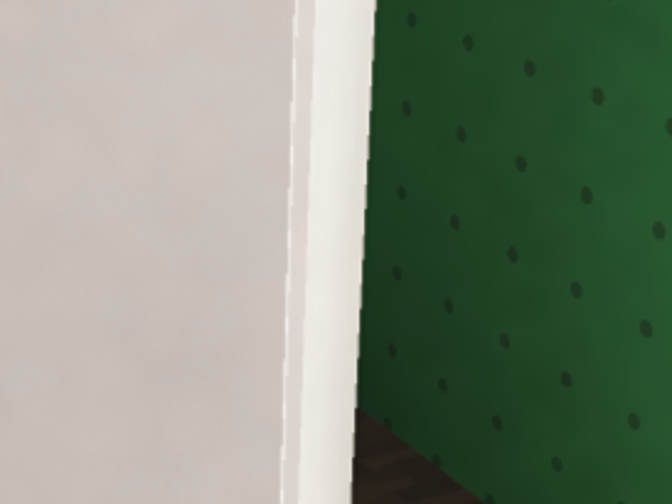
Q1. Does the spot at column 370, row 239 sit beyond the 2.4 m mark from the camera? (yes/no)
A1. No.

Q2. Tell me the distance from the camera to the spot at column 84, row 259. Give it in metres. Digits only.
A2. 0.344

Q3. Say which is nearer to the lens: the spot at column 375, row 382 or the spot at column 225, row 151.
A3. spot at column 225, row 151

Q4. Please verify whether the lens is less than 0.23 m from the spot at column 281, row 411. (yes/no)
A4. No.

Q5. Measure the straight-line distance from the spot at column 281, row 411 to the spot at column 375, row 382. Give it in metres. Digits only.
A5. 0.777

